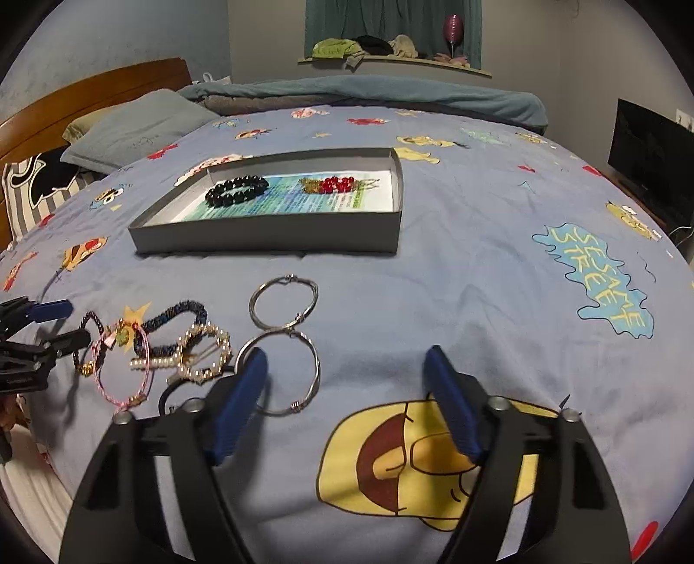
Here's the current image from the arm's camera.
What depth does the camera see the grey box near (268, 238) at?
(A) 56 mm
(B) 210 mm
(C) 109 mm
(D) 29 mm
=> B
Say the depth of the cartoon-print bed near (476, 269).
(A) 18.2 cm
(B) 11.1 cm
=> A
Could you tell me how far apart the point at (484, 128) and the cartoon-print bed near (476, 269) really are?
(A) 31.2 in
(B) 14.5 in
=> A
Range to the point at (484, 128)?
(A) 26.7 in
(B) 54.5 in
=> A
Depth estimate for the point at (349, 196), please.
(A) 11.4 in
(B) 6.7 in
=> A
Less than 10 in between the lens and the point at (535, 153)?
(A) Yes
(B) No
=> B
